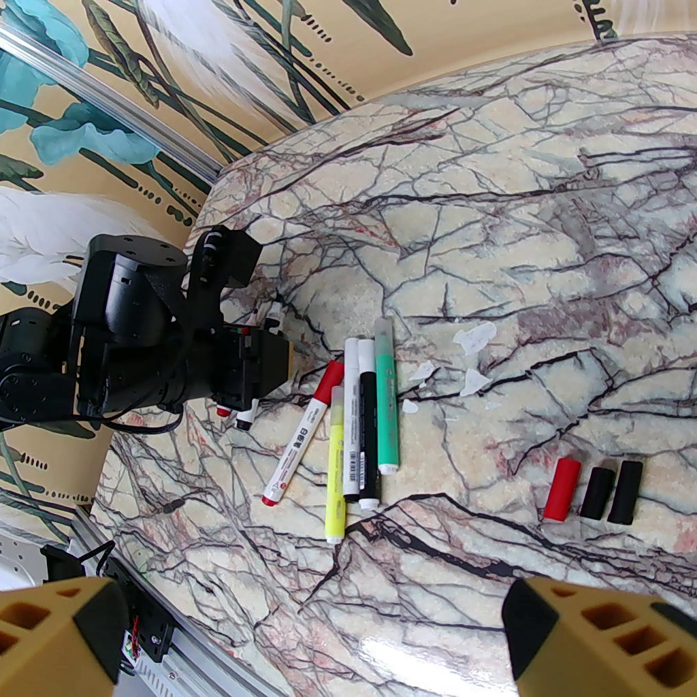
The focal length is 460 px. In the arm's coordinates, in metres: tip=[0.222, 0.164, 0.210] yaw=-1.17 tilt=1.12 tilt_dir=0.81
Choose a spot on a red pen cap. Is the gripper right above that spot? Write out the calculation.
Red pen cap: at (568, 468)
Spot straight below the gripper: (545, 559)
Gap right in the picture ≈ 0.024 m
Gap up in the picture ≈ 0.053 m
Picture right, in the arm's axes = (cos(yaw), sin(yaw)) = (cos(-1.17), sin(-1.17)) = (0.390, -0.921)
Picture up, in the arm's axes = (-sin(yaw), cos(yaw)) = (0.921, 0.390)
Move = gap right × picture right + gap up × picture up = 0.024 × (0.390, -0.921) + 0.053 × (0.921, 0.390) = (0.058, -0.001) m
Goal = tip + move = (0.222, 0.164) + (0.058, -0.001) = (0.280, 0.163) m
Length of the move = √(0.058² + (-0.001)²) = 0.058 m
Lined up (within 0.02 m)? 0.058 ≥ 0.02, so no
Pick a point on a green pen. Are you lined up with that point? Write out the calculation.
Green pen: at (384, 335)
Spot straight below the gripper: (545, 559)
Gap right in the picture ≈ -0.107 m
Gap up in the picture ≈ 0.199 m
Picture right, in the arm's axes = (cos(yaw), sin(yaw)) = (cos(-1.17), sin(-1.17)) = (0.390, -0.921)
Picture up, in the arm's axes = (-sin(yaw), cos(yaw)) = (0.921, 0.390)
Move = gap right × picture right + gap up × picture up = -0.107 × (0.390, -0.921) + 0.199 × (0.921, 0.390) = (0.142, 0.176) m
Goal = tip + move = (0.222, 0.164) + (0.142, 0.176) = (0.364, 0.340) m
Length of the move = √(0.142² + 0.176²) = 0.226 m
Lined up (within 0.02 m)? 0.226 ≥ 0.02, so no
